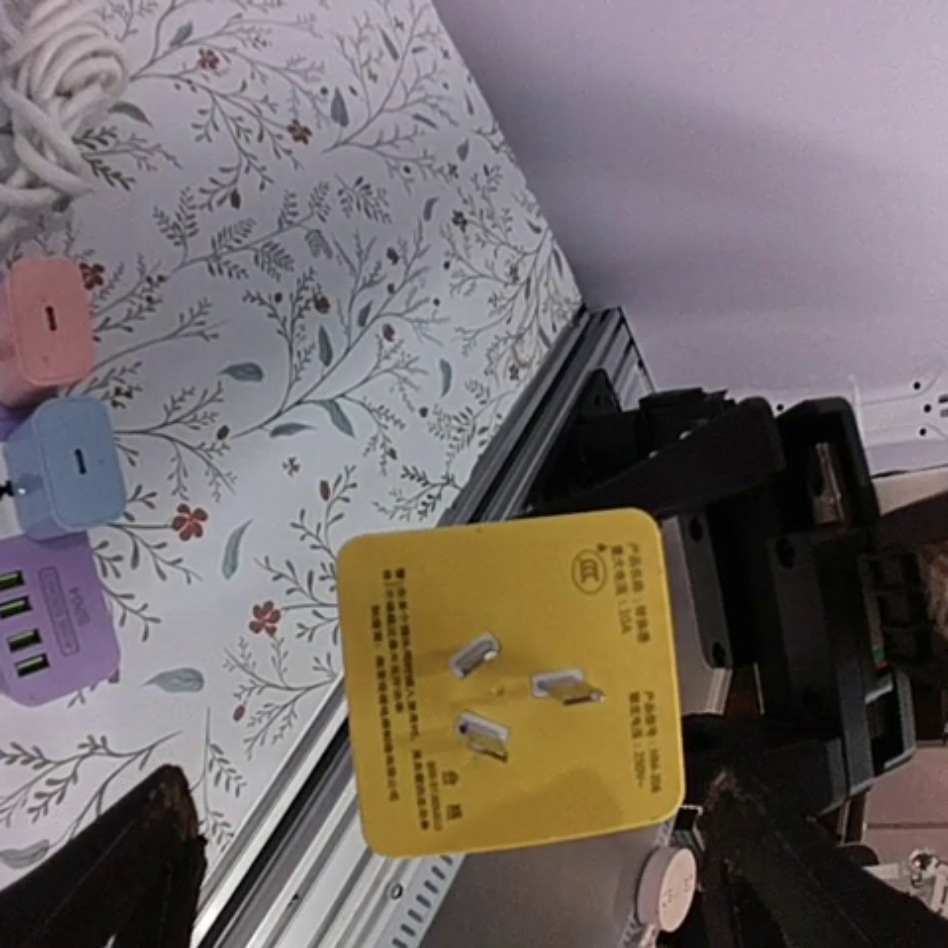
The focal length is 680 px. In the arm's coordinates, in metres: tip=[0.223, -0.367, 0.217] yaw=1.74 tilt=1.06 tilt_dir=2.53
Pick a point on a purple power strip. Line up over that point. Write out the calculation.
Purple power strip: pixel (46, 632)
Spot straight below the gripper: (349, 790)
Gap right in the picture ≈ 0.001 m
Gap up in the picture ≈ 0.019 m
Picture right, in the arm's axes = (cos(yaw), sin(yaw)) = (cos(1.74), sin(1.74)) = (-0.168, 0.986)
Picture up, in the arm's axes = (-sin(yaw), cos(yaw)) = (-0.986, -0.168)
Move = gap right × picture right + gap up × picture up = 0.001 × (-0.168, 0.986) + 0.019 × (-0.986, -0.168) = (-0.019, -0.002) m
Target = tip + move = (0.223, -0.367) + (-0.019, -0.002) = (0.204, -0.369) m
Length of the move = √((-0.019)² + (-0.002)²) = 0.019 m
Lined up before the move (within 0.02 m)? 0.019 < 0.02, so yes
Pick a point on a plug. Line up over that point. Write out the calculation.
Plug: pixel (38, 321)
Spot straight below the gripper: (349, 790)
Gap right in the picture ≈ -0.029 m
Gap up in the picture ≈ 0.116 m
Picture right, in the arm's axes = (cos(yaw), sin(yaw)) = (cos(1.74), sin(1.74)) = (-0.168, 0.986)
Picture up, in the arm's axes = (-sin(yaw), cos(yaw)) = (-0.986, -0.168)
Move = gap right × picture right + gap up × picture up = -0.029 × (-0.168, 0.986) + 0.116 × (-0.986, -0.168) = (-0.110, -0.048) m
Target = tip + move = (0.223, -0.367) + (-0.110, -0.048) = (0.113, -0.415) m
Length of the move = √((-0.110)² + (-0.048)²) = 0.120 m
Lined up before the move (within 0.02 m)? 0.120 ≥ 0.02, so no
